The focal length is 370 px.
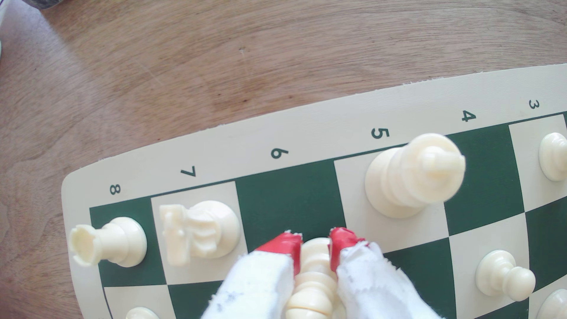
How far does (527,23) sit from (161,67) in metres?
0.177

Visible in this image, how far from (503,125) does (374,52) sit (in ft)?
0.203

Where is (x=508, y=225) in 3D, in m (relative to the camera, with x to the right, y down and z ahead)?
(0.084, 0.024, 0.121)

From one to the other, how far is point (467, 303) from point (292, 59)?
12.0 cm

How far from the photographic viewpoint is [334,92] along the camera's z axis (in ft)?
0.446

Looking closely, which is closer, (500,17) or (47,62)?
(500,17)

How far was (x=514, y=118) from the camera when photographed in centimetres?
12.6

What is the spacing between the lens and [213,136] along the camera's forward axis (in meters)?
0.139

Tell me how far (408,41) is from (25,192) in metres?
0.214

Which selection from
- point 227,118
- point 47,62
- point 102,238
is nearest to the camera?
point 102,238

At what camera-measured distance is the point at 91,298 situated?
0.450 feet

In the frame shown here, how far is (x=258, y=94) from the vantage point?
139 millimetres

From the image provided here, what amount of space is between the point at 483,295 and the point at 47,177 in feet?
0.707

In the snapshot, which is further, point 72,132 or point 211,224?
point 72,132

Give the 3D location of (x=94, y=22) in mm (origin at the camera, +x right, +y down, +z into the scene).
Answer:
(-115, -81, 157)

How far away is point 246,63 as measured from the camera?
0.142 meters

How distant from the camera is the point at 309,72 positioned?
13.8cm

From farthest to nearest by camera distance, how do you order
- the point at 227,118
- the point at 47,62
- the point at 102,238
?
the point at 47,62
the point at 227,118
the point at 102,238

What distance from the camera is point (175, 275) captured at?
134mm

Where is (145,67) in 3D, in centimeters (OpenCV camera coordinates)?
(-7.0, -4.6, 14.8)

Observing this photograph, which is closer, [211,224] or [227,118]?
[211,224]

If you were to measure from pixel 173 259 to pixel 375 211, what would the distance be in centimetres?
7.2

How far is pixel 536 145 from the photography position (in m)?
0.123
